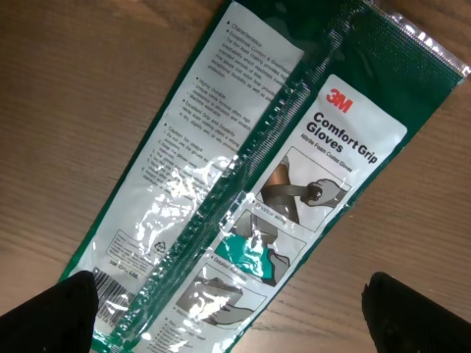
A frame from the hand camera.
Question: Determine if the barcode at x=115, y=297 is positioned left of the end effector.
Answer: Yep.

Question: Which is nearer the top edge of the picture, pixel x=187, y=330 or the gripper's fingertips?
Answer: The gripper's fingertips.

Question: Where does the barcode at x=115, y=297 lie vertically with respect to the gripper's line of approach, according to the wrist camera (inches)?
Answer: down 4.6

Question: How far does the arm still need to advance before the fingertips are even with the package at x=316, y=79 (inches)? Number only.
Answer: 4.9

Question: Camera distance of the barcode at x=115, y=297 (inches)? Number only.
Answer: 9.5

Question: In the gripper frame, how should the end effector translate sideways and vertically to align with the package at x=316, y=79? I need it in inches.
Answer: right 2.1 / up 1.6

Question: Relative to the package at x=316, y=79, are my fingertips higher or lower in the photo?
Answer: Lower.

